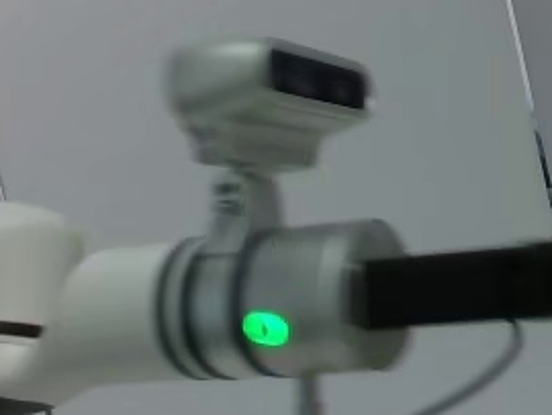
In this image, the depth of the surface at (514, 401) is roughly 94.0 cm.
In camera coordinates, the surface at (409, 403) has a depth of 92.2 cm.
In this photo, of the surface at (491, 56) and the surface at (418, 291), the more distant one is the surface at (491, 56).
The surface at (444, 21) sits 94.6 cm from the camera.
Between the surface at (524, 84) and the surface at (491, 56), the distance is 3.5 cm.
